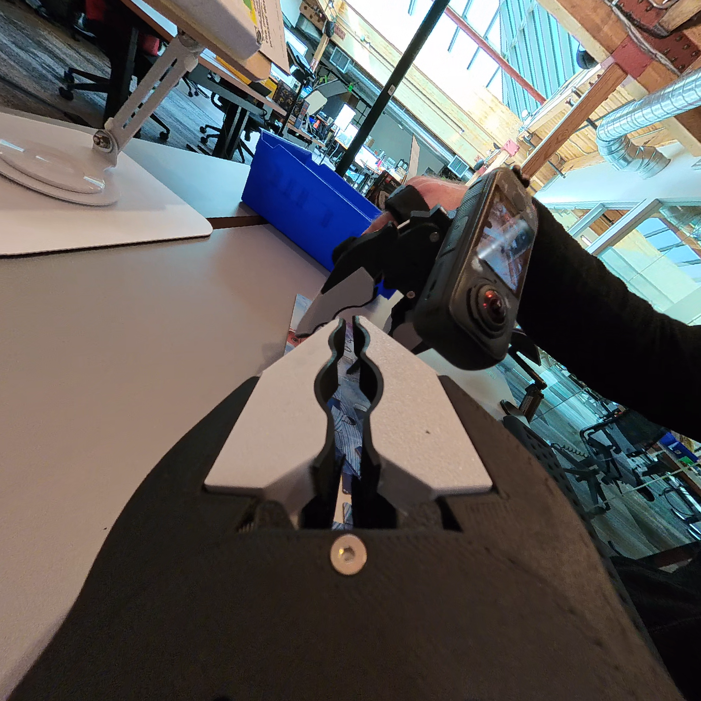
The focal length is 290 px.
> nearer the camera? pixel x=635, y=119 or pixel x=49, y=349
pixel x=49, y=349
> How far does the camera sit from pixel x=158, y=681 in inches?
approximately 1.5 inches
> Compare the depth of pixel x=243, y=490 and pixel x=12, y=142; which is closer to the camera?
pixel x=243, y=490
